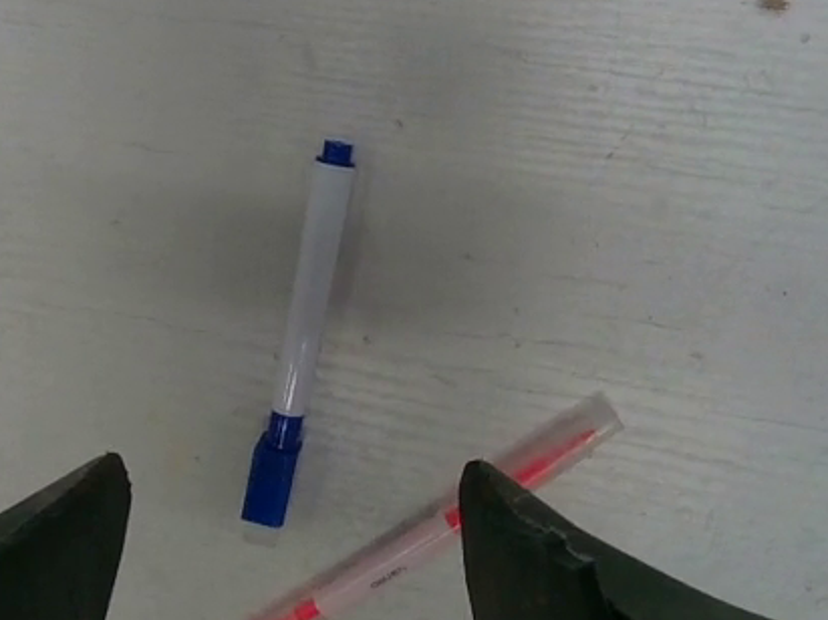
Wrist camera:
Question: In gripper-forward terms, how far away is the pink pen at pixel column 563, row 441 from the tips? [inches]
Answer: 1.7

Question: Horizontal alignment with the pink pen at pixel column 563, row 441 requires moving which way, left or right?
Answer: right

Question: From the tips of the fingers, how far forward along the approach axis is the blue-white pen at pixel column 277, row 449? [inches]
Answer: 1.7

